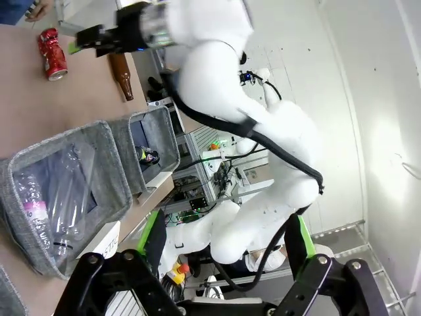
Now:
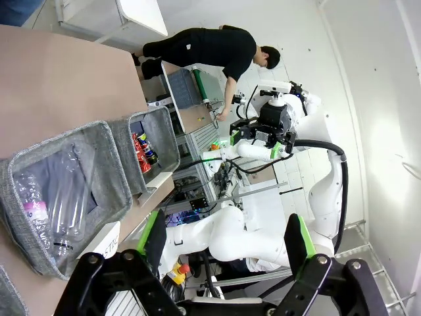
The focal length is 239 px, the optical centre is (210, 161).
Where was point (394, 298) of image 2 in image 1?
[393, 298]
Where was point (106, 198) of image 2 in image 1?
[106, 198]
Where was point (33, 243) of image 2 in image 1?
[33, 242]
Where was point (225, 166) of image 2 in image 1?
[225, 166]
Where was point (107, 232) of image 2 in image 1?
[107, 232]
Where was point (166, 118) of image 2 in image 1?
[165, 117]
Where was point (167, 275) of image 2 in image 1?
[166, 275]
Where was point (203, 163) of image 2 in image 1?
[203, 163]
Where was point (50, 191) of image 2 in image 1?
[50, 190]
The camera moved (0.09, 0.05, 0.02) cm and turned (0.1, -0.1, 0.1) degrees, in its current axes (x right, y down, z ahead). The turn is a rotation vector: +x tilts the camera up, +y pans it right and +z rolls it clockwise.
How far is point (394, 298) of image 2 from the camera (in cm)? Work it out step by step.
In image 1: (393, 298)
Lens distortion: too large to triangulate
Estimated depth ≈ 199.7 cm
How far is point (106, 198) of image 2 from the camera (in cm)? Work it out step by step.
In image 1: (106, 198)
Lens distortion: too large to triangulate
Estimated depth ≈ 54.9 cm
